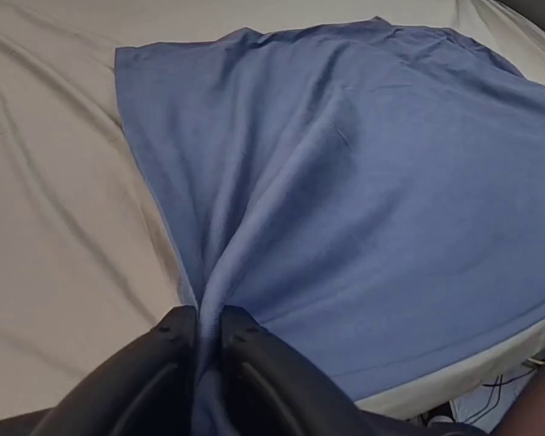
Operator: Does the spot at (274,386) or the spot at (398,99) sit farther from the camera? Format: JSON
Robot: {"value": "spot at (398,99)"}
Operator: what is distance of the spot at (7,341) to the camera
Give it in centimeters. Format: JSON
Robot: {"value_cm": 20.1}
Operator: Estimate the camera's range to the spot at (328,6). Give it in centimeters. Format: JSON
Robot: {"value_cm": 62.1}
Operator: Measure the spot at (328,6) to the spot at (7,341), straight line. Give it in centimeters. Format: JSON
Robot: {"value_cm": 75.4}
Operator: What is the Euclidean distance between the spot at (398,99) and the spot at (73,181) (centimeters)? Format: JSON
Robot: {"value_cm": 36.4}
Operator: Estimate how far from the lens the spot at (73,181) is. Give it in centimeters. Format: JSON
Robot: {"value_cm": 29.6}
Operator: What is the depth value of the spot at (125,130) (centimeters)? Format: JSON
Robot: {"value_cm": 30.6}
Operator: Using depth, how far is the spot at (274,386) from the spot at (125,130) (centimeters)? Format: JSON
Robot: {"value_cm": 29.7}
